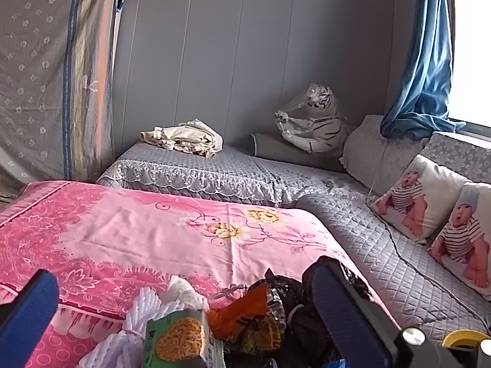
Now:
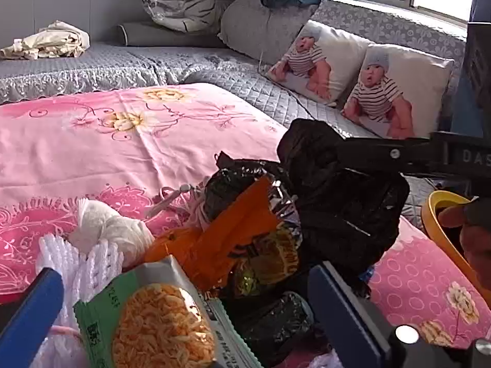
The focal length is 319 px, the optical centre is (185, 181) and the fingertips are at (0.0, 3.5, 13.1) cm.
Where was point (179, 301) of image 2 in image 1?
[197, 327]
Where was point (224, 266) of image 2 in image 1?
[233, 328]
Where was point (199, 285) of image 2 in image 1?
[215, 332]
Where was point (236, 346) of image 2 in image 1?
[218, 362]
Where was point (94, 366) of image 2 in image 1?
[145, 348]
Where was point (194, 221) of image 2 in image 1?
[231, 303]
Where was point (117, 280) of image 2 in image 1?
[173, 313]
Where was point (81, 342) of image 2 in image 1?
[143, 341]
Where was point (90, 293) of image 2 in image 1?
[158, 319]
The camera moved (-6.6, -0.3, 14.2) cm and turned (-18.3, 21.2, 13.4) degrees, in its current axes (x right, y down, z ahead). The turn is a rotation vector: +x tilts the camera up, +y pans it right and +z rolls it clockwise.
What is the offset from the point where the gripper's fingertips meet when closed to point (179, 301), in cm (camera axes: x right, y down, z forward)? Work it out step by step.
Same point in image 1: (197, 327)
Lens distortion: noticeable, but triangulation still works here
Corrected for the turn = (197, 327) rotated by (18.3, -21.2, -13.4) degrees = (101, 227)
Shift in x = 101 - 179 = -78 px
Pixels from centre = 101 - 185 = -84 px
Depth = (focal length * move right - pixels from centre * move ahead) / shift = (319 * (-6.6) - (-84) * 14.2) / (-78) = (-2105.4 - (-1192.8)) / (-78) = -912.6 / (-78) = 11.7 cm
Right of the camera: about -0.2 cm
Down from the camera: about 4.7 cm
Offset = (right, down, depth) - fingertips = (-0.2, 4.7, 11.7) - (0.0, 3.5, 13.1) = (-0.2, 1.2, -1.4) cm
Would the fingertips close on that exact spot? yes
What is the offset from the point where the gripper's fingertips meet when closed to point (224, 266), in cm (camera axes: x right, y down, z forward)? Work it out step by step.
Same point in image 1: (233, 328)
Lens distortion: too large to triangulate
Depth by eye: about 17.1 cm
Right of the camera: about 2.2 cm
Down from the camera: about 4.7 cm
Offset = (right, down, depth) - fingertips = (2.2, 4.7, 17.1) - (0.0, 3.5, 13.1) = (2.2, 1.2, 4.0) cm
Would the fingertips close on that exact spot? no
